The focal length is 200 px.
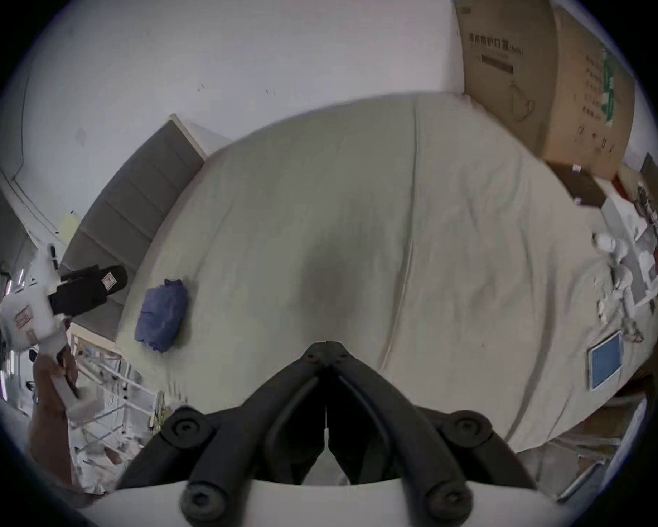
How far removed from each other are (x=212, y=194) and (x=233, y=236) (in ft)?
1.125

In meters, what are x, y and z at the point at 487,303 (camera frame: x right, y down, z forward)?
(0.232, 0.059, 0.237)

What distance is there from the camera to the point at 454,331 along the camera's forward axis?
0.237 meters

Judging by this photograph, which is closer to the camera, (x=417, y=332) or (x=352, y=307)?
(x=417, y=332)

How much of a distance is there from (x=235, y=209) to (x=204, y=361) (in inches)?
16.25

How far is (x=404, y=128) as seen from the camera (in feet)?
1.636

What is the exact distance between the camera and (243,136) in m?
0.980

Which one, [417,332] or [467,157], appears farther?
[467,157]

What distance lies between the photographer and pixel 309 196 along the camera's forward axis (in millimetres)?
456

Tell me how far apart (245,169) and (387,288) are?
2.199 ft

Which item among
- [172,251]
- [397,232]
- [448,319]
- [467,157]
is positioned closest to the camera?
[448,319]

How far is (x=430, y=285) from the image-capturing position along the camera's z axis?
27.9cm

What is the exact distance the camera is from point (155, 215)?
0.725m

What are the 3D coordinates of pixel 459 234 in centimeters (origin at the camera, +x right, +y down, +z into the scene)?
(22.2, -4.8, 29.9)

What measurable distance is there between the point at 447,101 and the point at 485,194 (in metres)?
0.583

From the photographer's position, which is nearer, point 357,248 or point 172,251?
point 357,248

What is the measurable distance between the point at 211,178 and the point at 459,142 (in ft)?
3.127

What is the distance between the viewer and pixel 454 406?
0.189 m

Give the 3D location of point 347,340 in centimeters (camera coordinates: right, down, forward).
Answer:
(2.6, 11.0, 28.0)

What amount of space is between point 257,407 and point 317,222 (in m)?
0.376

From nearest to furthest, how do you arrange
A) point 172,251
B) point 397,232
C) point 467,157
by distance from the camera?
1. point 397,232
2. point 467,157
3. point 172,251

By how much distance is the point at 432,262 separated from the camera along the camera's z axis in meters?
0.294

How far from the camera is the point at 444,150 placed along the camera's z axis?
0.407 meters
